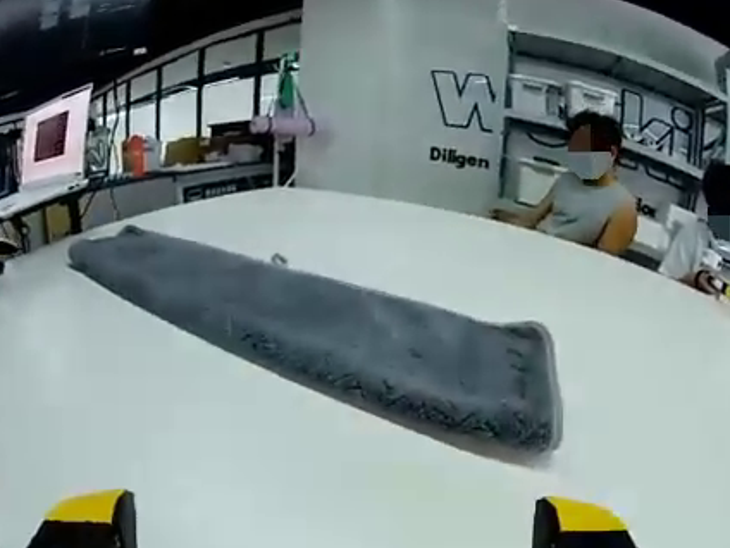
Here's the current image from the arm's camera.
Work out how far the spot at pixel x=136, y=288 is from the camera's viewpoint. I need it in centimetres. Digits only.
38.2
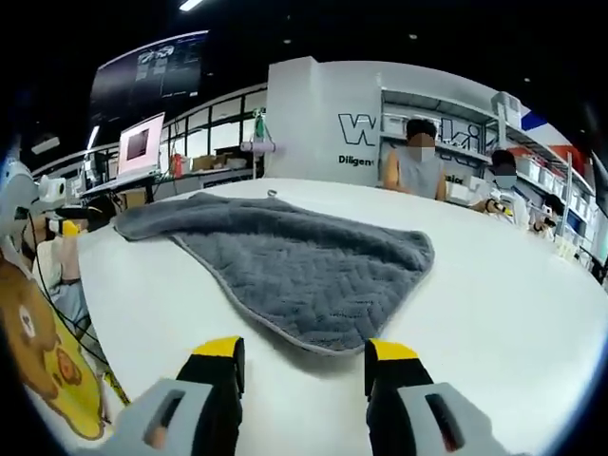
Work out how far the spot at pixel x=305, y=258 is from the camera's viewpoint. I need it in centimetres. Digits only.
24.8
